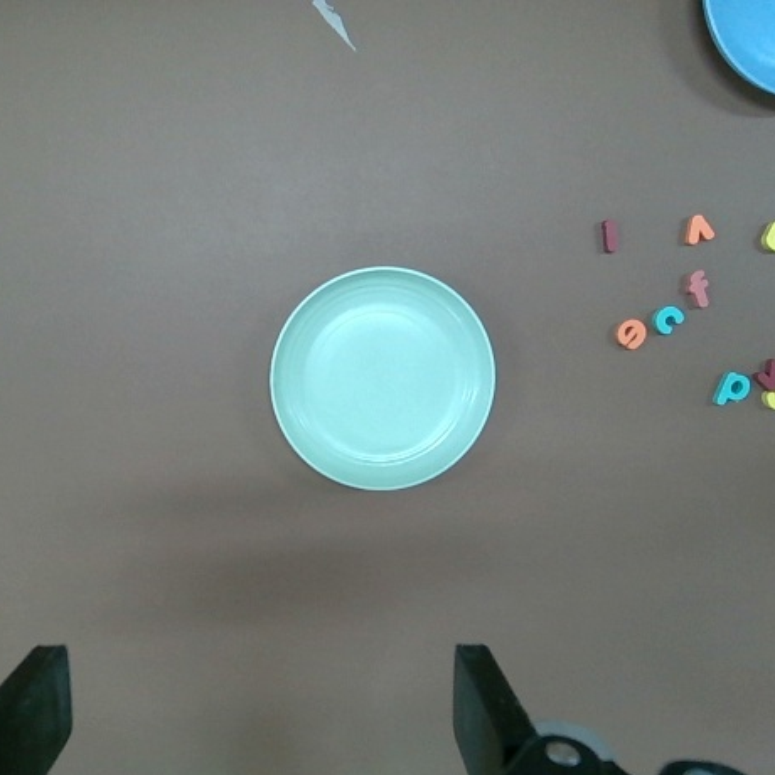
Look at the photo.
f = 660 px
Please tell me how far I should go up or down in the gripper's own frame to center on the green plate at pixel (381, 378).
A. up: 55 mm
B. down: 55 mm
A

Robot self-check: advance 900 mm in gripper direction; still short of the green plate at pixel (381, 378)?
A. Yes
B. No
B

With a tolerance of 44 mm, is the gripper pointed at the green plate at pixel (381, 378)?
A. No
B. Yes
A

